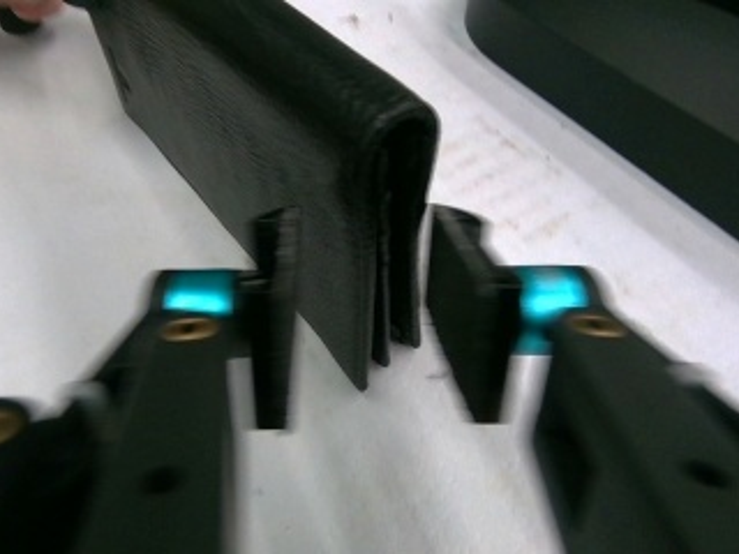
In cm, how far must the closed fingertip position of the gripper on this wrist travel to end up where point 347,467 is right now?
5.1

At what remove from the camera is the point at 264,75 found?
0.11 meters

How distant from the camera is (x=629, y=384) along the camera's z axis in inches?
2.51

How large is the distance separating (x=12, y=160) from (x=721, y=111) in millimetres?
314

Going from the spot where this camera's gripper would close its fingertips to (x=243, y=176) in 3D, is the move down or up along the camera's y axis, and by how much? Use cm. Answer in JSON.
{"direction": "up", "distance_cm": 3.7}

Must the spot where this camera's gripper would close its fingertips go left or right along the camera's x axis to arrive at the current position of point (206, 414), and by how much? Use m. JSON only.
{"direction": "left", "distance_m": 0.017}

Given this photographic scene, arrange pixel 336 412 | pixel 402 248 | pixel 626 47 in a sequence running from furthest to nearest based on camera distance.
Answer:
pixel 626 47
pixel 336 412
pixel 402 248

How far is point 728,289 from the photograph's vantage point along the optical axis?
17.5cm

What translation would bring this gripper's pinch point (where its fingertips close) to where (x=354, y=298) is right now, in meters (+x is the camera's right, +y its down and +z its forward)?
(-0.002, -0.001, 0.004)

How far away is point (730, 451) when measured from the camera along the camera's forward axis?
5.5 cm

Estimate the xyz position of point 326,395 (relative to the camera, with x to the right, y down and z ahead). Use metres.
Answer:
(-0.013, 0.035, 0.148)

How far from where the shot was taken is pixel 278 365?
0.277 ft

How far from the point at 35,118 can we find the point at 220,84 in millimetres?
162

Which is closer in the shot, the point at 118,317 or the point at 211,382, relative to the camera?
the point at 211,382

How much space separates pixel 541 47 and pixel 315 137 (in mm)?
170

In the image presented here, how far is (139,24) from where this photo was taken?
0.539 feet

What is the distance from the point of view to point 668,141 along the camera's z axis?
0.633 ft

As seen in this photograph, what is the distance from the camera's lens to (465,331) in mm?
91

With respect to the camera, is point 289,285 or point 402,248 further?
point 402,248

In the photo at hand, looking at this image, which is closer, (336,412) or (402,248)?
(402,248)

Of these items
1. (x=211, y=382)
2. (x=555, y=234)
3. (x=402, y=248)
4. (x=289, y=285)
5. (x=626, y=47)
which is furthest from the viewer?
(x=626, y=47)

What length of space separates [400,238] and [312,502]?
0.07 meters

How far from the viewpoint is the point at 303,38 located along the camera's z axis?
0.11 metres

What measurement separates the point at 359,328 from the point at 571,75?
0.16m

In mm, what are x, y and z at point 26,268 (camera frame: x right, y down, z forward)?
(-127, -3, 174)

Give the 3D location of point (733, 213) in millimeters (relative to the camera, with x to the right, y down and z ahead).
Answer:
(124, -22, 184)

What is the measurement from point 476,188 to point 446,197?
1.3 centimetres
